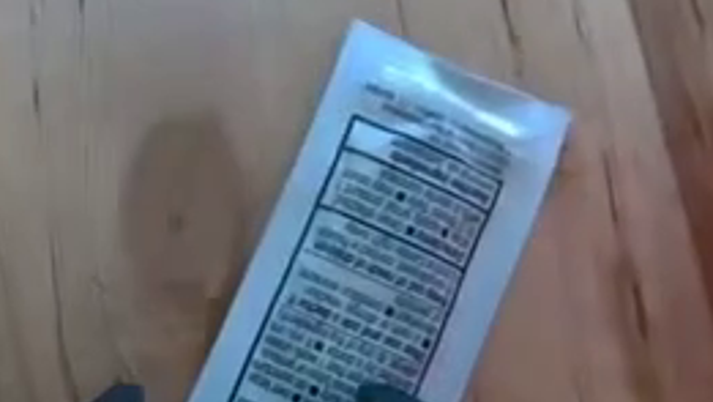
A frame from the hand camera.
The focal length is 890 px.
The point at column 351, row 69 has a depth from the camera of 0.13 meters.
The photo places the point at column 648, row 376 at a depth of 0.13 meters.
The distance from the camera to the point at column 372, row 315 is 0.12 meters.
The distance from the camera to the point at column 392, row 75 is 0.13 meters.
